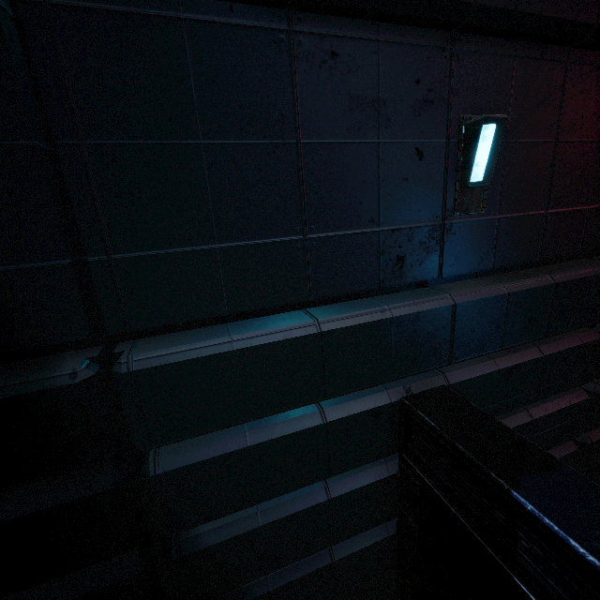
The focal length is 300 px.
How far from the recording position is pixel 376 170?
2.68m

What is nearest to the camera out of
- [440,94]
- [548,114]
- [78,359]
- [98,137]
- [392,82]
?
[98,137]

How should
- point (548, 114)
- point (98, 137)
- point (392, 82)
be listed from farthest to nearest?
point (548, 114)
point (392, 82)
point (98, 137)

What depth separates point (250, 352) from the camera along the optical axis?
2471mm

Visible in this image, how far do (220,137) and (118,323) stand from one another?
160 centimetres

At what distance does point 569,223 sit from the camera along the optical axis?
3.68 m

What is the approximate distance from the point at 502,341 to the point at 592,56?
3.16 m

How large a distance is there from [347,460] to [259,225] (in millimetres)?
2513

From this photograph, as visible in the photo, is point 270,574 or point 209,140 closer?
point 209,140

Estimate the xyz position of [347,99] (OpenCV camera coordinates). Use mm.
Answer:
(386, -1633, 2447)

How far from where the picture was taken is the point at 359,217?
2.73m

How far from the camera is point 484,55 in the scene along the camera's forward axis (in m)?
2.76

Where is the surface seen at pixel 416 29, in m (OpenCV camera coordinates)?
(0.97, -2.25, 2.50)

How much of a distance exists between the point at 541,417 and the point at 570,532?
2932 millimetres

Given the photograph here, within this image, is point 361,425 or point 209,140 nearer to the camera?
point 209,140

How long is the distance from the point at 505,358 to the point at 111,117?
14.9ft

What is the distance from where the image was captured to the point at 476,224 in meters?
3.20

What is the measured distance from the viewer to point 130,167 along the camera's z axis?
6.81 ft

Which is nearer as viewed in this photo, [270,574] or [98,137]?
[98,137]

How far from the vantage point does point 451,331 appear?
124 inches

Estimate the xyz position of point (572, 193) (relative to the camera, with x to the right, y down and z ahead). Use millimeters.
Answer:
(3239, -1266, 3568)

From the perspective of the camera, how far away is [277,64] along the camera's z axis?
2.22 m

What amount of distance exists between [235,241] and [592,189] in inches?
172
